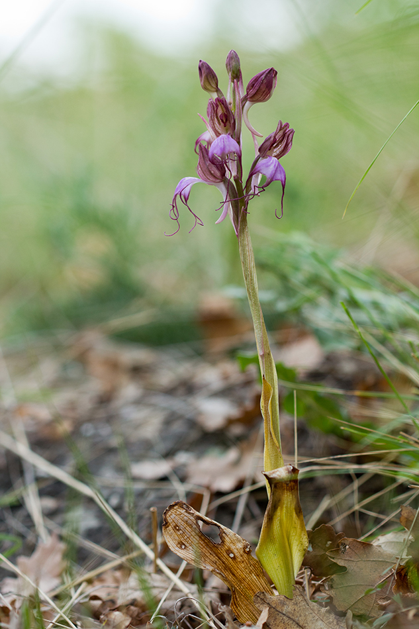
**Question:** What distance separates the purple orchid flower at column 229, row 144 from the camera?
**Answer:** Roughly 219 millimetres.

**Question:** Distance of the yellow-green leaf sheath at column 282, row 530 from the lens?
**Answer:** Roughly 231 millimetres.

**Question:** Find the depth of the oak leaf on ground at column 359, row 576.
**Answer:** Roughly 245 millimetres.

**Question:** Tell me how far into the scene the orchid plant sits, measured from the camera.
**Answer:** Roughly 237 millimetres.

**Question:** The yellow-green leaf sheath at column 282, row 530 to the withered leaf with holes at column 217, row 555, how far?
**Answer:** Roughly 35 millimetres.

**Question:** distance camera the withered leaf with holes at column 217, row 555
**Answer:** Roughly 241 millimetres.

